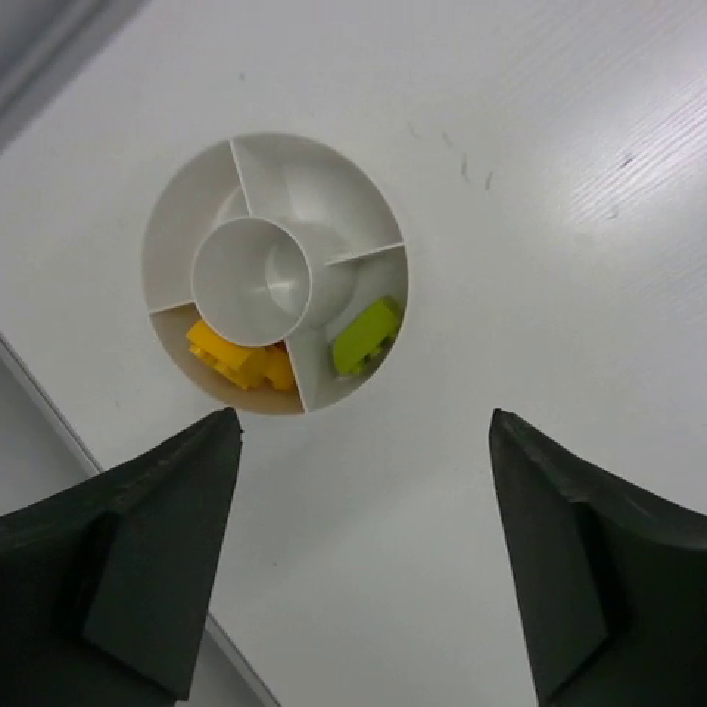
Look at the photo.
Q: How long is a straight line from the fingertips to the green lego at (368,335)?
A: 7 in
